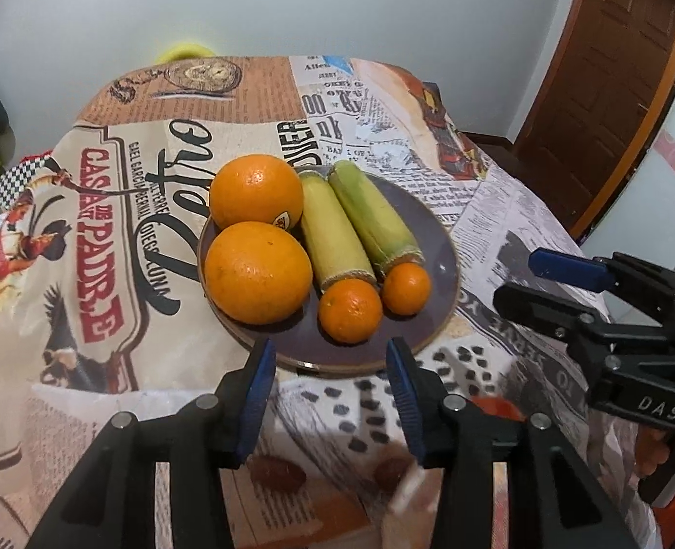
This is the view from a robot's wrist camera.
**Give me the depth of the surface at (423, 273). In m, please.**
Approx. 0.19 metres.

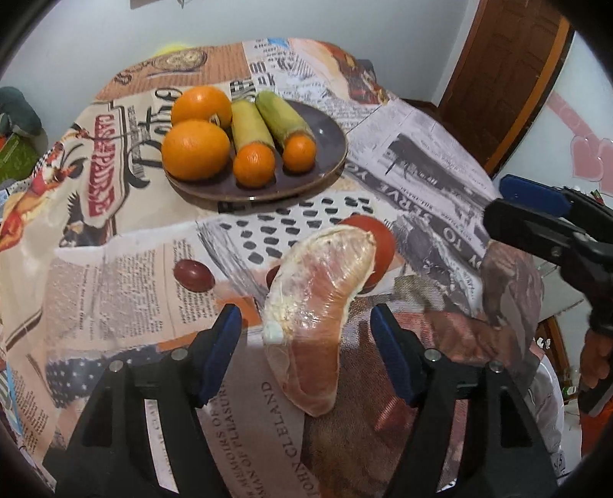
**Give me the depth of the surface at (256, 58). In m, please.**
Approx. 0.39 metres.

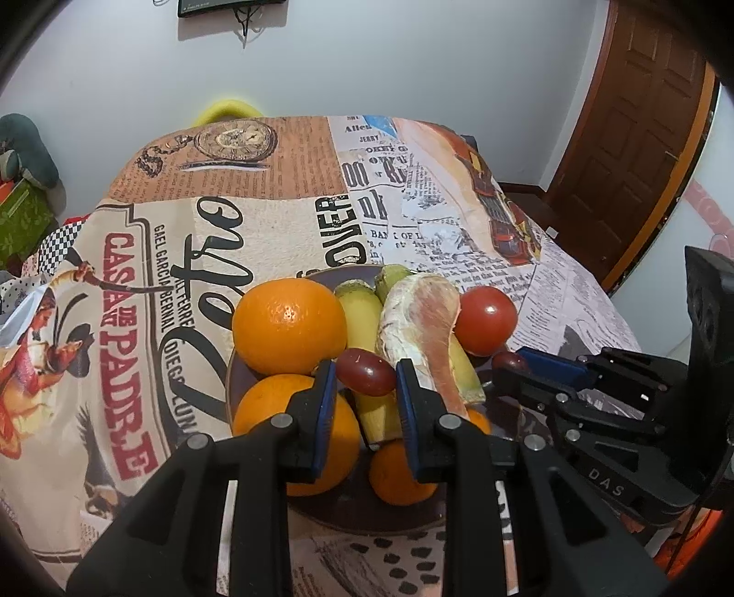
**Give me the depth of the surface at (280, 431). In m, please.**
Approx. 0.07 metres.

